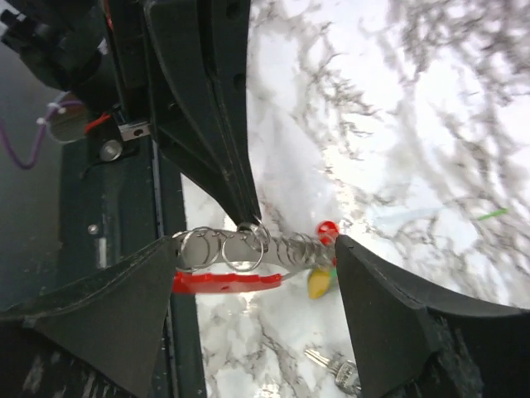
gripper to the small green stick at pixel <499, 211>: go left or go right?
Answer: Right.
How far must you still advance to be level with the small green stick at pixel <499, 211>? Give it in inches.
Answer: 3.9 inches.
